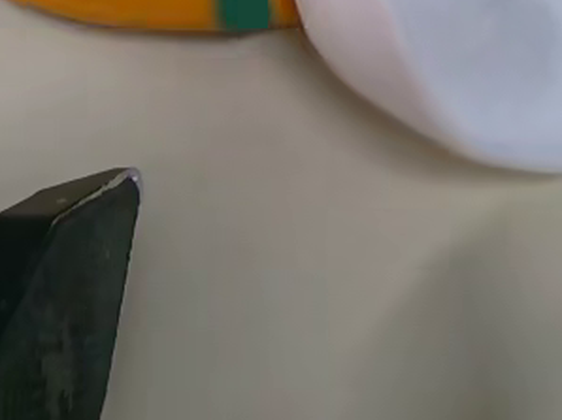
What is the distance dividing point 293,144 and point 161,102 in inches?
0.91

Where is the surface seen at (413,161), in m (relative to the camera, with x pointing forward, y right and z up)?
(0.134, 0.024, 0.009)

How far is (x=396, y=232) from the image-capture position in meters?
0.126

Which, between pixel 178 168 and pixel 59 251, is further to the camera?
pixel 178 168

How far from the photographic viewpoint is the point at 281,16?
0.129 m

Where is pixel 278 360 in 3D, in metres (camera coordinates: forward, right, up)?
(0.110, 0.000, -0.021)

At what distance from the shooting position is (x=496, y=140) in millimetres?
126

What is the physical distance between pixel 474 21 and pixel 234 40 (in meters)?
0.043

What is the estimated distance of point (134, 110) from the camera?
0.392 feet

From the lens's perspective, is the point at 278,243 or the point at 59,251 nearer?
the point at 59,251

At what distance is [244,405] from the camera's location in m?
0.106

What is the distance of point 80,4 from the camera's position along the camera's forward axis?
117 millimetres

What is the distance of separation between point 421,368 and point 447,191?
0.033m

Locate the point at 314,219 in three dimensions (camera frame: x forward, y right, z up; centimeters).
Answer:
(12.2, 0.5, -0.1)

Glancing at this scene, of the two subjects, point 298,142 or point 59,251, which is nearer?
point 59,251

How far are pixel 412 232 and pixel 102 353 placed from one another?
59 millimetres

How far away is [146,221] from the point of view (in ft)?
0.368

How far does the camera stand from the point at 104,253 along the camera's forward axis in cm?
8.8

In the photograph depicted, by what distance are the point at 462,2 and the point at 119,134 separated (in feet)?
0.201

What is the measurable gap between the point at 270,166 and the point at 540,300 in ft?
0.171

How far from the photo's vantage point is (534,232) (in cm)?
13.6
